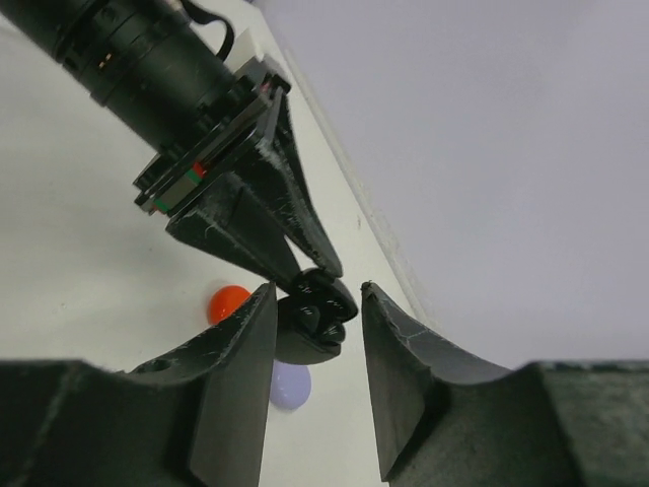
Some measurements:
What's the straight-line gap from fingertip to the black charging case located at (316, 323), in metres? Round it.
0.05 m

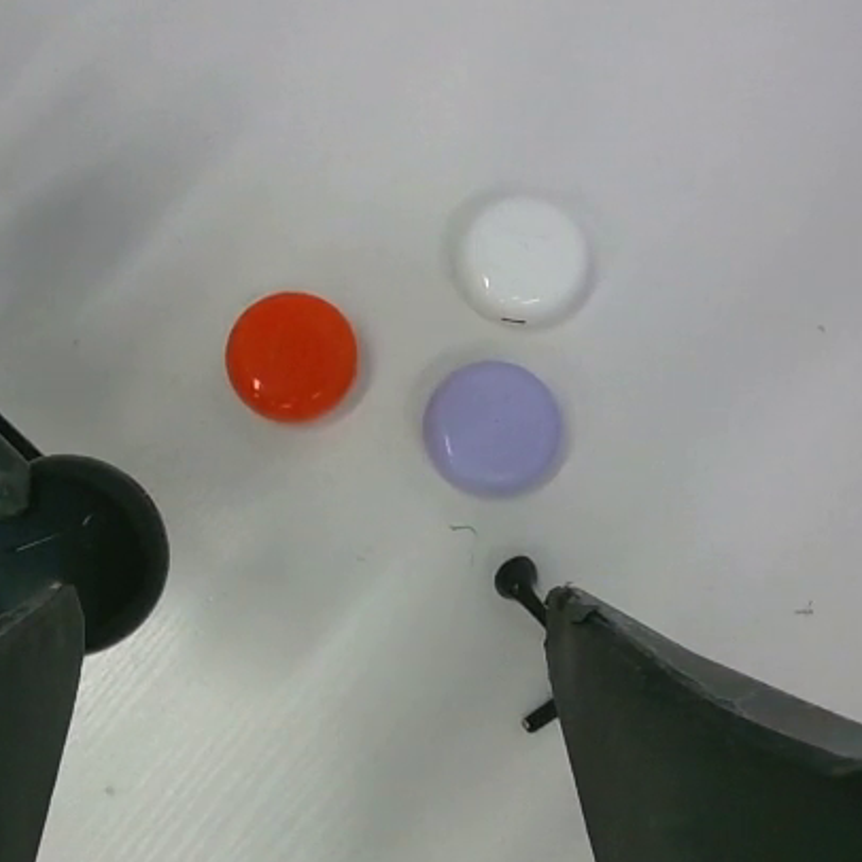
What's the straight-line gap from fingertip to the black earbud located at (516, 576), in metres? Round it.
0.16 m

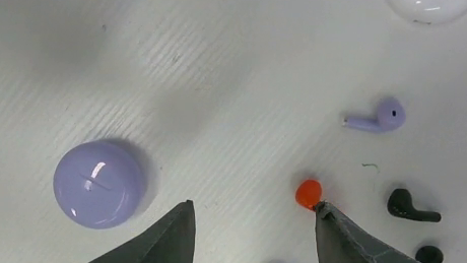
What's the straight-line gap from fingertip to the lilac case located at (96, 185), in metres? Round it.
0.11 m

